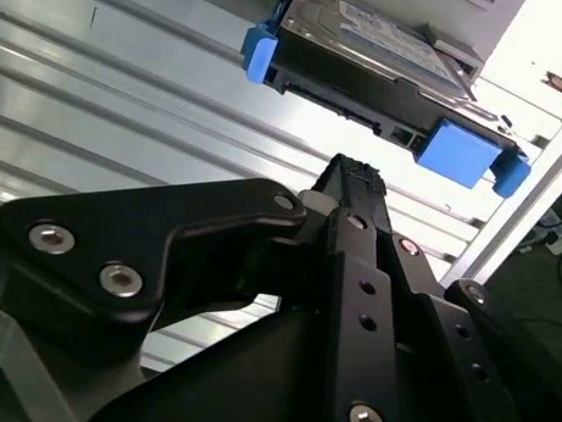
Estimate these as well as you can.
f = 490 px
Prompt: What distance separates the surface at (463, 146) from the camera in cm?
Response: 17.8

Prompt: What depth does the camera see the surface at (348, 12) at in cm?
Response: 24.2

Prompt: is the surface at (360, 116) nearer to camera compared to the surface at (346, 131)
Answer yes or no.
Response: yes

Prompt: Say the depth of the surface at (39, 250). Give it in cm.
Response: 7.3

Prompt: I want to know how far the surface at (346, 131) is from the surface at (88, 228). Give it in cm.
Response: 28.6

Prompt: Please verify whether the lens is less than 20 cm from the surface at (110, 282). Answer yes or no.
Response: yes

Prompt: What distance is the surface at (88, 228) from the camera at in cm?
Response: 8.1

